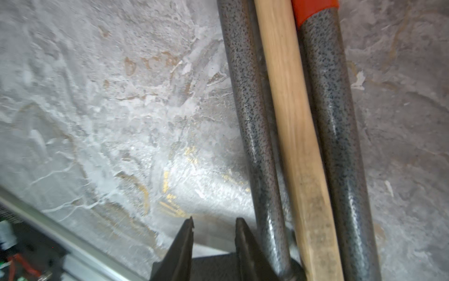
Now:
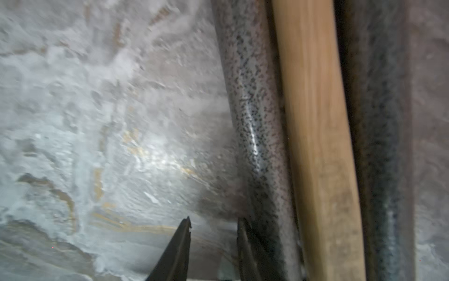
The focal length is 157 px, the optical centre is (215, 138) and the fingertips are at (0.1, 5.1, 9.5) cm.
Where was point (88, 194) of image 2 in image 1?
[158, 188]
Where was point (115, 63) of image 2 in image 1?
[184, 105]
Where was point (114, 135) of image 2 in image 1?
[179, 150]
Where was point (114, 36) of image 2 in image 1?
[186, 89]
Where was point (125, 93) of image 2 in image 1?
[189, 123]
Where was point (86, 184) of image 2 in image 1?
[158, 181]
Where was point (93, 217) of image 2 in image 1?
[159, 204]
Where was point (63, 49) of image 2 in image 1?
[154, 97]
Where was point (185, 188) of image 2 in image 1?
[224, 189]
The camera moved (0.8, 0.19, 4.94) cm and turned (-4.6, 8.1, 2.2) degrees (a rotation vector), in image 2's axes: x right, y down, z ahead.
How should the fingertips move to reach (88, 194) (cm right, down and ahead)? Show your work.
In image 1: (158, 188)
Lens distortion: small
Corrected for the turn = (158, 188) rotated by (4.6, -8.1, -2.2) degrees = (135, 180)
Shift in x = 135 - 88 = 47 px
Pixels from centre = 135 - 215 = -80 px
Depth = (focal length * move right - pixels from centre * move ahead) / shift = (157 * 0.8 - (-80) * 4.94) / 47 = (125.6 - (-395.2)) / 47 = 520.8 / 47 = 11.1 cm
Right of the camera ~ -9.0 cm
Down from the camera ~ 3.7 cm
From the fingertips = (right, down, depth) - fingertips = (-9.0, 3.7, 11.1) - (0.1, 5.1, 9.5) = (-9.1, -1.4, 1.6) cm
Would closing now pinch that exact spot? no
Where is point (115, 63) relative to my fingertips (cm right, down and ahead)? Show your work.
In image 1: (184, 105)
Lens distortion: small
Corrected for the turn = (184, 105) rotated by (4.6, -8.1, -2.2) degrees = (158, 92)
Shift in x = 158 - 115 = 43 px
Pixels from centre = 158 - 215 = -57 px
Depth = (focal length * move right - pixels from centre * move ahead) / shift = (157 * 0.8 - (-57) * 4.94) / 43 = (125.6 - (-281.58)) / 43 = 407.18 / 43 = 9.5 cm
Right of the camera ~ -6.0 cm
Down from the camera ~ -4.2 cm
From the fingertips = (right, down, depth) - fingertips = (-6.0, -4.2, 9.5) - (0.1, 5.1, 9.5) = (-6.1, -9.3, 0.0) cm
Would closing now pinch that exact spot? no
